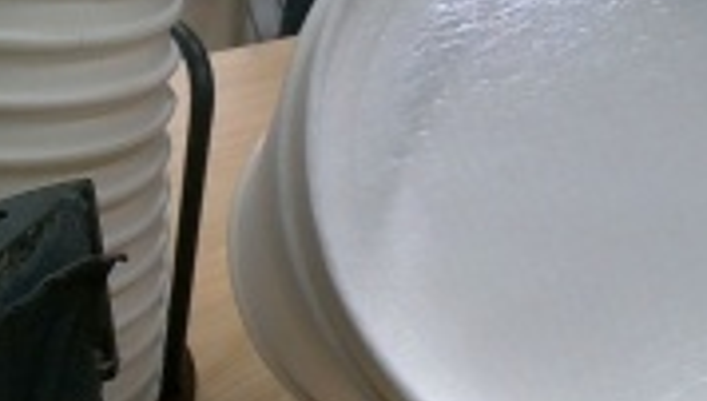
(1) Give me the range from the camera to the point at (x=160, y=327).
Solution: It's roughly 0.272 metres from the lens.
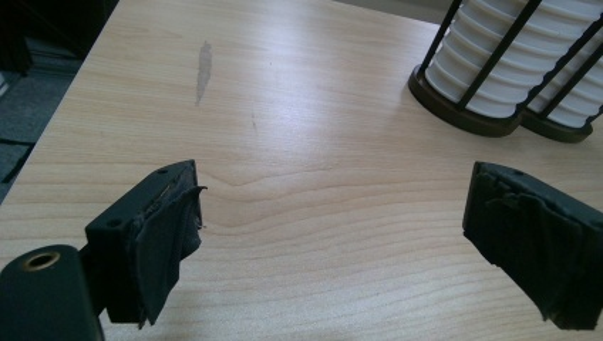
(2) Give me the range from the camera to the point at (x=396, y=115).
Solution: It's roughly 0.251 metres from the lens.
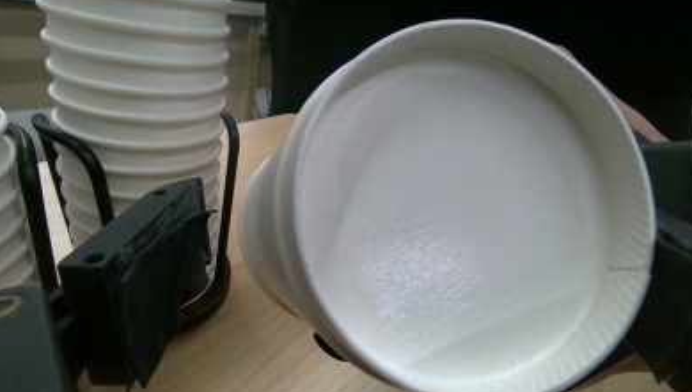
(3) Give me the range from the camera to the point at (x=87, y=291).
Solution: It's roughly 0.063 metres from the lens.
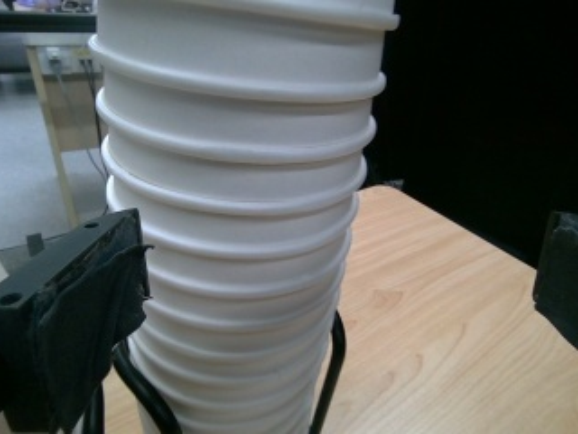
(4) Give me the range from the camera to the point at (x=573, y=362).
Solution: It's roughly 0.331 metres from the lens.
